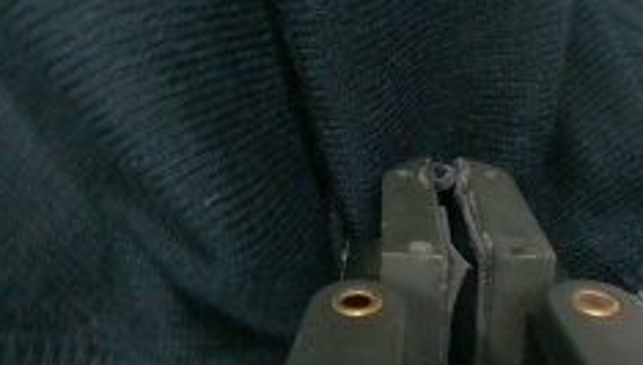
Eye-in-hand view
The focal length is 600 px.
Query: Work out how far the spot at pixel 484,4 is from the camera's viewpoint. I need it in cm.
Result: About 10.3 centimeters
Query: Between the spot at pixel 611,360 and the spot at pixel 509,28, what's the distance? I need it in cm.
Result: About 6.5 centimeters
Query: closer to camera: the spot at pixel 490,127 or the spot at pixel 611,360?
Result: The spot at pixel 611,360
